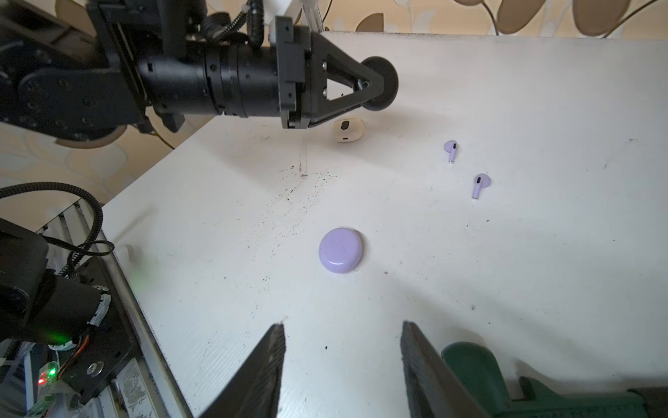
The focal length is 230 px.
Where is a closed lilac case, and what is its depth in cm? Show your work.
Position in the image: (341, 249)
Opposite edges: (318, 250), (363, 250)
Size in pixels = 363 − 318 = 45 px
Physical size ≈ 4.9 cm
Distance = focal length × physical size / size in pixels = 230 × 4.9 / 45 = 25.0 cm
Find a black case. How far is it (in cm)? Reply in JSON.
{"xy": [386, 82], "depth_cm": 24.7}
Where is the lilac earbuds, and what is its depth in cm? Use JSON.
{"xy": [452, 148], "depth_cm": 30.9}
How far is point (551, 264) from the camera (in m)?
0.216
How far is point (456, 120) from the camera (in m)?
0.353
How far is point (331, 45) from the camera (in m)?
0.207
